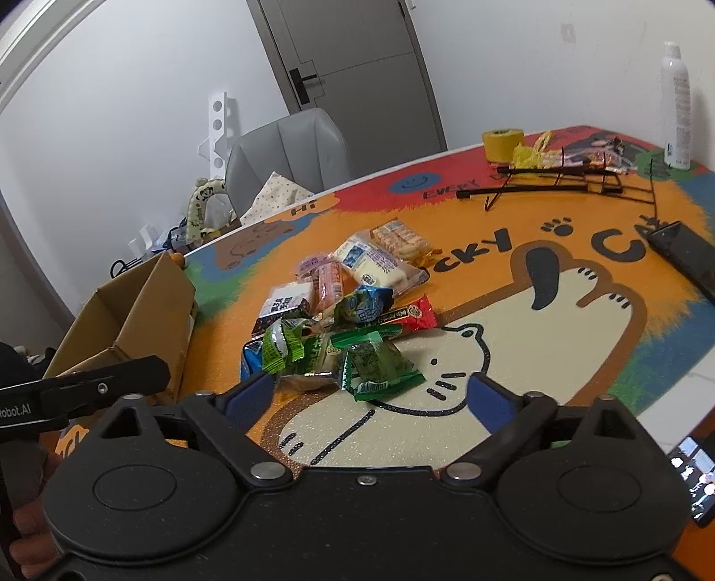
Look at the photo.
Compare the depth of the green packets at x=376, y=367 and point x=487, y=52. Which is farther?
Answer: point x=487, y=52
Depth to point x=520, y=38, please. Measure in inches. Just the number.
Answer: 30.2
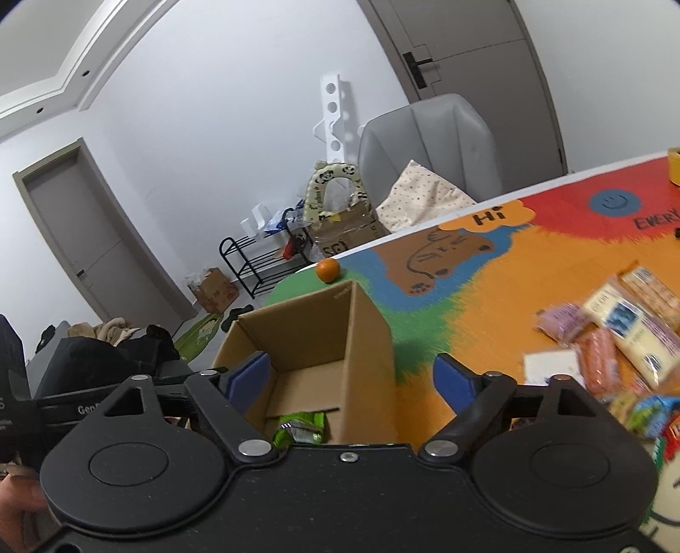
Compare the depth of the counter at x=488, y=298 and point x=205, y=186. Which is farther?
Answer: point x=205, y=186
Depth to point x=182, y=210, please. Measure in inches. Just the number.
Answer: 91.0
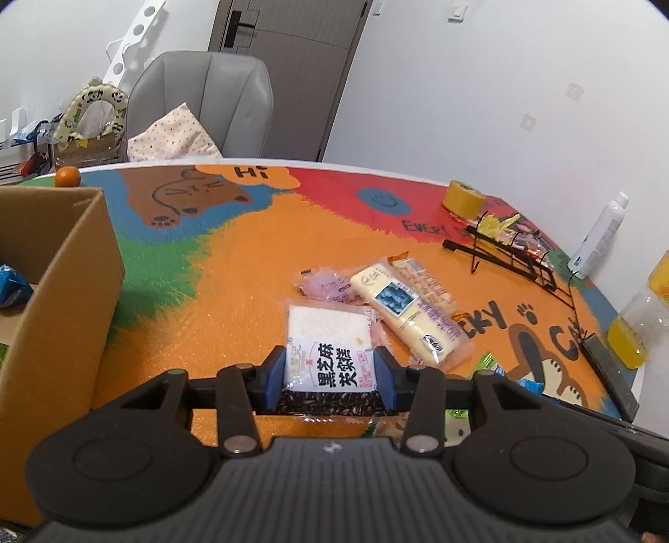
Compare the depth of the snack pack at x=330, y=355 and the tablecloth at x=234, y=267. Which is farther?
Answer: tablecloth
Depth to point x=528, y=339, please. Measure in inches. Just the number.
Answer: 13.3
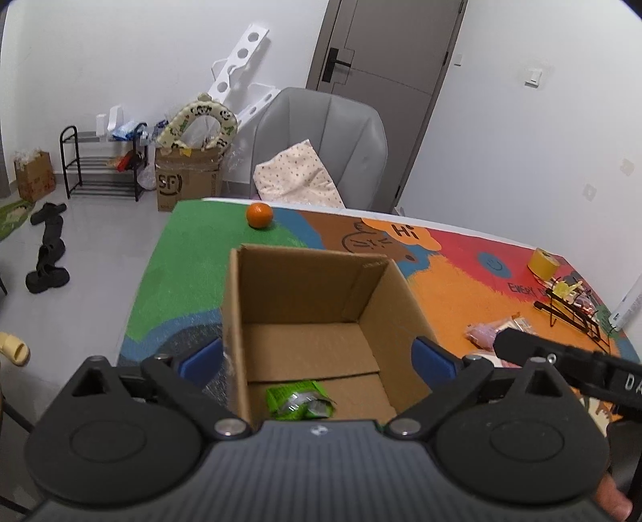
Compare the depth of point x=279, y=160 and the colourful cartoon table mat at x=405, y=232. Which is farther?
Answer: point x=279, y=160
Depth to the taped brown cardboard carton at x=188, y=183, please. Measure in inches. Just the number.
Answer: 61.7
